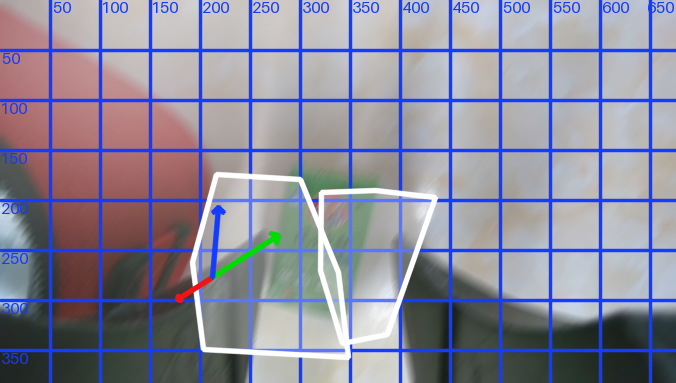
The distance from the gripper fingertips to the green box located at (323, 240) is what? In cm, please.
1.4 centimetres
